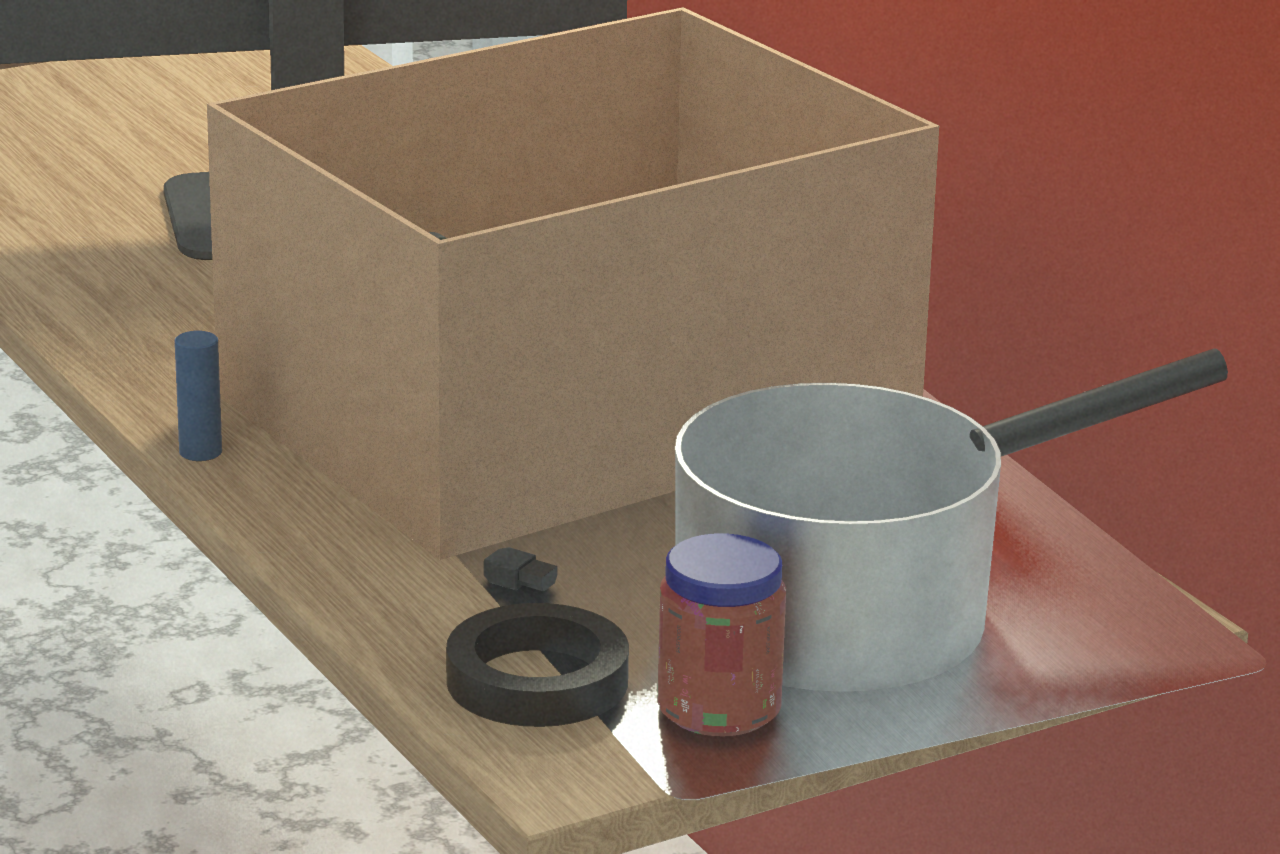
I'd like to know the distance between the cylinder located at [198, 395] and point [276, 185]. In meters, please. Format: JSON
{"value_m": 0.15}
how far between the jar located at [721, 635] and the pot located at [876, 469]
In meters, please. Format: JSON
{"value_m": 0.27}
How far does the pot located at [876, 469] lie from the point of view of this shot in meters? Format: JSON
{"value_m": 2.20}
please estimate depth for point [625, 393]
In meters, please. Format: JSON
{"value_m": 2.24}
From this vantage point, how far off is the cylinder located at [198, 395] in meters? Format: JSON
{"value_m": 2.30}
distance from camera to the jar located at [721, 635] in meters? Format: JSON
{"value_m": 1.97}
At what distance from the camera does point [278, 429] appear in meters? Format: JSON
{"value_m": 2.35}
